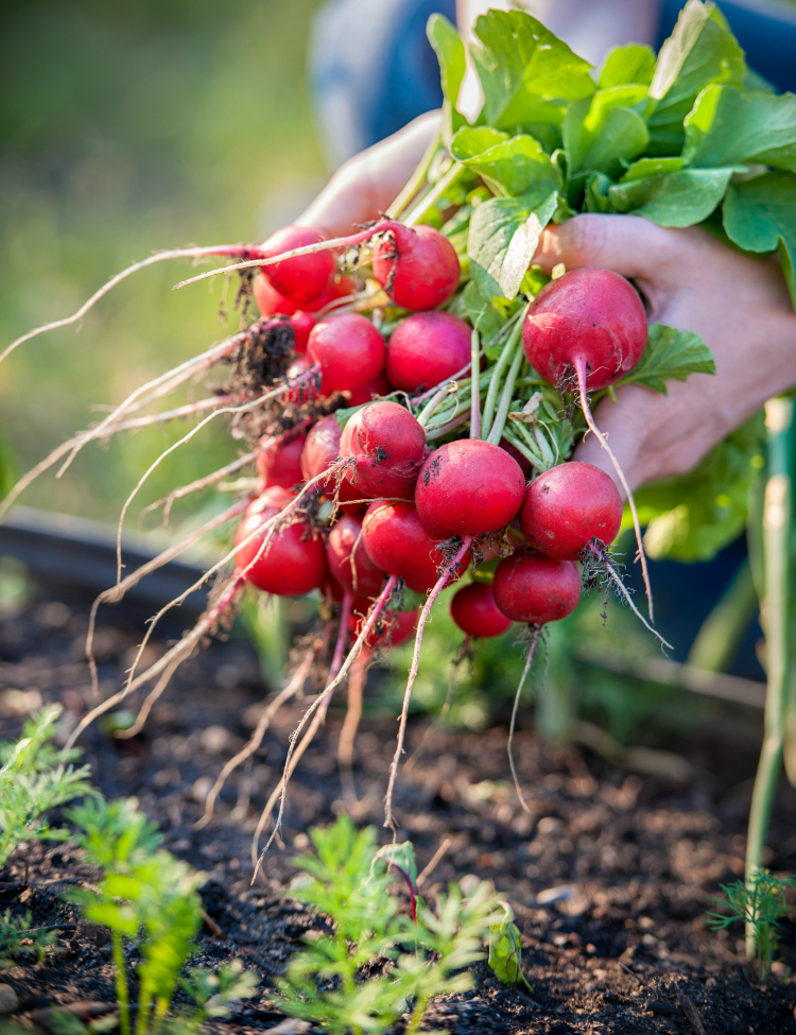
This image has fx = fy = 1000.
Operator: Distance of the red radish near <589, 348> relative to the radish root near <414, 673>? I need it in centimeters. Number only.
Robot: 10.3
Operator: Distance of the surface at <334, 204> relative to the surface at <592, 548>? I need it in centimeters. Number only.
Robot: 17.5
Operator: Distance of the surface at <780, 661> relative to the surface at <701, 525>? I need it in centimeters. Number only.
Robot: 6.4
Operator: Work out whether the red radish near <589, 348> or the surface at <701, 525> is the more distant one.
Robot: surface at <701, 525>
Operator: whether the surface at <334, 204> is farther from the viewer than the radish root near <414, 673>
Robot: yes
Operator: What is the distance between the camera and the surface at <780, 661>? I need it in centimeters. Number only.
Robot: 37.8
